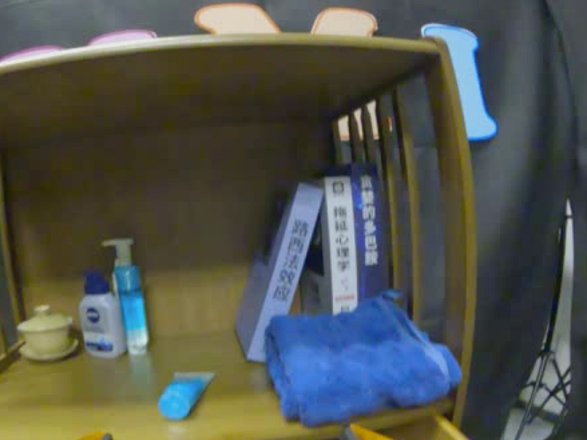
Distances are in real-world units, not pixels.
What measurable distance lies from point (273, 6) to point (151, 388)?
73.9 centimetres

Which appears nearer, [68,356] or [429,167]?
[68,356]

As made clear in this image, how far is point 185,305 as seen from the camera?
652mm

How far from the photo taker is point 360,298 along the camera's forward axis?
0.528 m

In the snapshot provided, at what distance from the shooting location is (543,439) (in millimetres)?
1118

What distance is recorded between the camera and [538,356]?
1.030 meters

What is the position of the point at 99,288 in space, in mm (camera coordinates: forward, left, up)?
(538, 258, -101)

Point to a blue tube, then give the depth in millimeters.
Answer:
[183, 395], 372 millimeters

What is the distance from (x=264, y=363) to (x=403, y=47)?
1.420 ft

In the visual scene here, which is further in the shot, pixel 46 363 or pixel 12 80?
pixel 46 363

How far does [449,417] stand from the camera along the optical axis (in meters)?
0.360

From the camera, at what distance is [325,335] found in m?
0.438

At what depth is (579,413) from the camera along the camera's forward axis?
964 millimetres

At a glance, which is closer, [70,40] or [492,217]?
[70,40]

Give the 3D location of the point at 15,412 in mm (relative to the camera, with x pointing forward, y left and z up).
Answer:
(350, 290, -228)

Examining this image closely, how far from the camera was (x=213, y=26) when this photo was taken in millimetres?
678

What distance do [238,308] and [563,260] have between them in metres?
0.860

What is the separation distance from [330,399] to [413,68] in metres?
0.370

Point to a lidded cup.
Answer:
[48,331]
